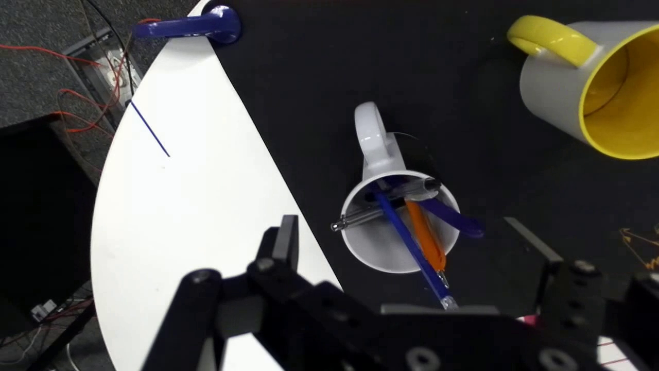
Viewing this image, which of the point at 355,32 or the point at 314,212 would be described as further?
the point at 314,212

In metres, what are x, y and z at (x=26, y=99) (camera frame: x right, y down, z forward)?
(-0.991, -0.286, 1.175)

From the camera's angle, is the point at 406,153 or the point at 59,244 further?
the point at 59,244

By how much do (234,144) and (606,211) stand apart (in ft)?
1.220

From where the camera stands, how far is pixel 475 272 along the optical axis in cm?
38.9

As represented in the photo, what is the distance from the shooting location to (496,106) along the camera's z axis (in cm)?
31.4

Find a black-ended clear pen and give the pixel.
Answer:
(418, 188)

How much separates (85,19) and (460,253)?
1219mm

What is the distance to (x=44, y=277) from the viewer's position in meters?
1.009

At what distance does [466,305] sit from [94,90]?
1.257 m

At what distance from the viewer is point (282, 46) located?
1.026 feet

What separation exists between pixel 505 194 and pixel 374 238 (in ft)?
0.463

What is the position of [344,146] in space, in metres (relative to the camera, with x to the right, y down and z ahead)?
(0.020, -0.038, 0.345)

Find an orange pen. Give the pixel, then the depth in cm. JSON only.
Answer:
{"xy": [423, 231], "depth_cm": 26.7}

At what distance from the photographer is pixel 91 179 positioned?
4.129 feet

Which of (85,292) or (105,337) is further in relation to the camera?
(85,292)

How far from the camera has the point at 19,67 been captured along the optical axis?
3.707 feet

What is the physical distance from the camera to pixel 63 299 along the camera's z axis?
1.045 m

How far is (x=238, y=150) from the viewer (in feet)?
1.183
